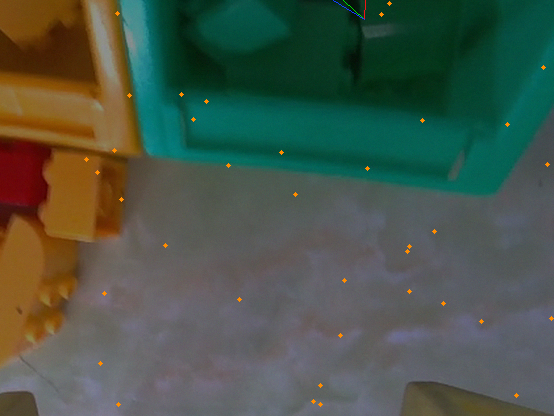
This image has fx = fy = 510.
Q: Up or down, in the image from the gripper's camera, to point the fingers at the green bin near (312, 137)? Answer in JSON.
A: {"value": "up"}
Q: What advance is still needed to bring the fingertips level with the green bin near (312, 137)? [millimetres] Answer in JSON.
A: {"value_mm": 93}
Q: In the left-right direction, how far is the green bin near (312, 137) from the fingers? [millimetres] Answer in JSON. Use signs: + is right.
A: {"right_mm": 32}
